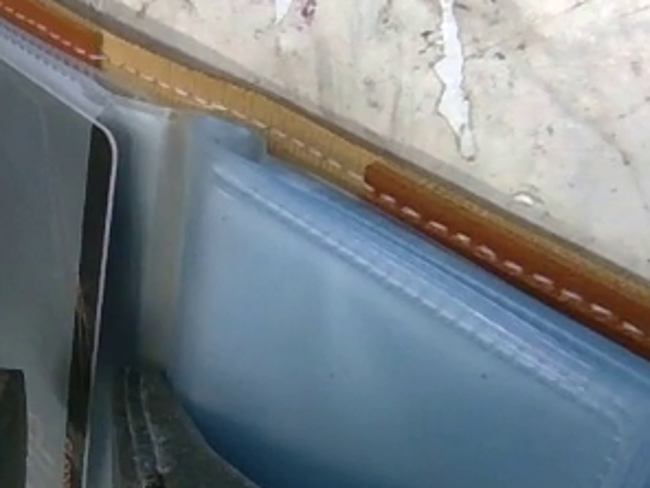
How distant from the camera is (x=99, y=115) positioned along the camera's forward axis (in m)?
0.128

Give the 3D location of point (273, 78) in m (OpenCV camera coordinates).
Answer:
(-0.007, -0.020, 0.118)

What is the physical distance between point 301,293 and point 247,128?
0.022 metres

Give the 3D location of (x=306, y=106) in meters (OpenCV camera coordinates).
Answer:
(-0.003, -0.016, 0.117)

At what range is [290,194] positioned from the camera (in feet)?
0.368

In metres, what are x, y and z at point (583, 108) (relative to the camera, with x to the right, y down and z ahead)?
(0.023, -0.013, 0.097)

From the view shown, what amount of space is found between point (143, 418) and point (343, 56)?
0.050 m

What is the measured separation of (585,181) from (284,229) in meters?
0.032

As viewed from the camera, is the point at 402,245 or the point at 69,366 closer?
the point at 402,245

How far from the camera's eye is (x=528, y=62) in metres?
0.099

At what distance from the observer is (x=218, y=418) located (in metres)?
0.128

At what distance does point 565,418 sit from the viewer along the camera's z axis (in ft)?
0.316

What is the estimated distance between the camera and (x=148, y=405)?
12.2 cm

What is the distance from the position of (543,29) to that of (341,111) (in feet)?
0.084

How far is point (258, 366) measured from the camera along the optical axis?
12.0cm

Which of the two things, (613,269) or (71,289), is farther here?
(71,289)

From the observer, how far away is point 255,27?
0.118 meters

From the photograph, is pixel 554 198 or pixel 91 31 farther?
pixel 91 31

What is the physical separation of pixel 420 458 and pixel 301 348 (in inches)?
0.72

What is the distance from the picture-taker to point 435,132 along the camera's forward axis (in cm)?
10.7

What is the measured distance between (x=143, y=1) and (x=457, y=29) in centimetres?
4.7
